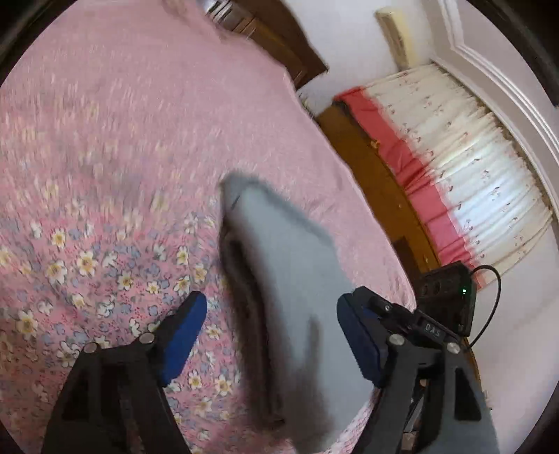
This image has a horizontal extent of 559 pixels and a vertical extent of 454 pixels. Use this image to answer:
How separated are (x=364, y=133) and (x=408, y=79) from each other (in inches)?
48.35

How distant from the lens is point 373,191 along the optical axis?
1.733 metres

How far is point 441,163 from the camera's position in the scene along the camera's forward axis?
1.557 metres

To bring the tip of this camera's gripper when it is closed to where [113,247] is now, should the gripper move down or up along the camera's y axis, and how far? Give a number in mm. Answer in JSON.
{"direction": "up", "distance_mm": 30}

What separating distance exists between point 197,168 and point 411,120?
2.593m

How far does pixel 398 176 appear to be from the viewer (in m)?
1.777

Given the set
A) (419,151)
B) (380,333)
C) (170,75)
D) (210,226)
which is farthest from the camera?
(419,151)

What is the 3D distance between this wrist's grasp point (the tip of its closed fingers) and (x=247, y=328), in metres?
0.034

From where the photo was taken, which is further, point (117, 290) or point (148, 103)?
point (148, 103)

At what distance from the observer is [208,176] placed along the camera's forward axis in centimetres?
18.6

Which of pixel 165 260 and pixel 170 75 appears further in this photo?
pixel 170 75

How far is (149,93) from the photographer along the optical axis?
170 mm

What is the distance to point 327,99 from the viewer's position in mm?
2031

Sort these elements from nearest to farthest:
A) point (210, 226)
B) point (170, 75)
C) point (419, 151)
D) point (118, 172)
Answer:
point (118, 172) → point (210, 226) → point (170, 75) → point (419, 151)

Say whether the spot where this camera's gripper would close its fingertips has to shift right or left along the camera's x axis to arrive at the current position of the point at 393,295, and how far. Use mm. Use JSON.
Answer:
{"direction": "right", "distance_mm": 317}

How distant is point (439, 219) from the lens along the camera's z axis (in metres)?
1.587

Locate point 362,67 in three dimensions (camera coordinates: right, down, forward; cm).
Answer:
(105.5, -194.9, 166.4)

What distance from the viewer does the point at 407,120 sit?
1753 mm

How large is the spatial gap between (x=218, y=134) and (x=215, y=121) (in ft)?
0.102

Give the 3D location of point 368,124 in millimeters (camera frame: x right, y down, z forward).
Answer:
(1090, -1263, 1938)

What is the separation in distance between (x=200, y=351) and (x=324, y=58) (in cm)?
240.0

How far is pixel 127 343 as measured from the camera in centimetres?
7.6

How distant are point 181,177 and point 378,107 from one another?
266.4 centimetres

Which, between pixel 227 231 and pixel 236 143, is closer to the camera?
pixel 227 231

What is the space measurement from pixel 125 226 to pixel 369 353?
5.60 inches

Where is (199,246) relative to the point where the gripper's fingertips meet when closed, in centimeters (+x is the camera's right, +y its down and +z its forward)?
(-4.9, -2.9, 1.3)

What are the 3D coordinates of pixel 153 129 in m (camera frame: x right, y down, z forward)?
(-0.106, -0.099, 0.155)
